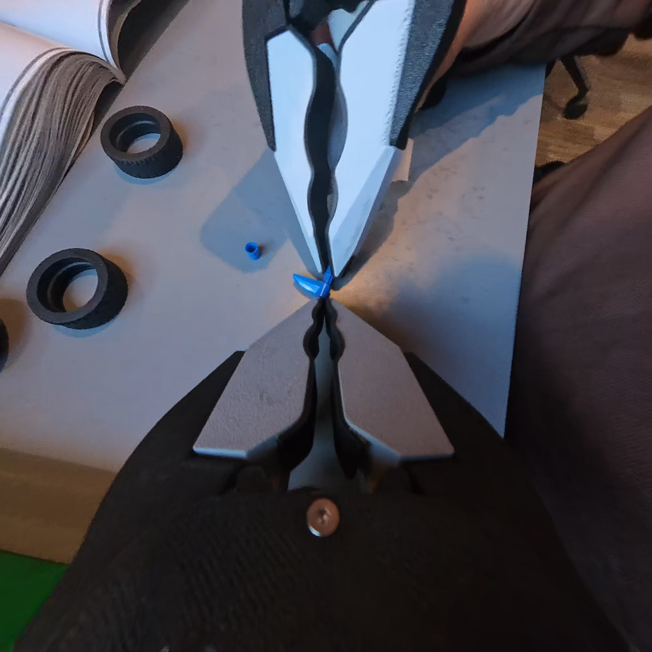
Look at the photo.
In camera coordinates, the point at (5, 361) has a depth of 14.7 cm.
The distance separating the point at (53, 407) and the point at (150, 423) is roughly 5.2 cm.
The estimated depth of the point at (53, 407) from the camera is 14.1 cm.
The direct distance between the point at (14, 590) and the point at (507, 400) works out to 22.5 cm.
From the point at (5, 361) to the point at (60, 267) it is 5.8 cm.
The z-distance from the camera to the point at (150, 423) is 14.0 cm.
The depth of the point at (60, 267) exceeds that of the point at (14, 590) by 4.6 cm.
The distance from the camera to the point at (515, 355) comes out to 15.2 cm.
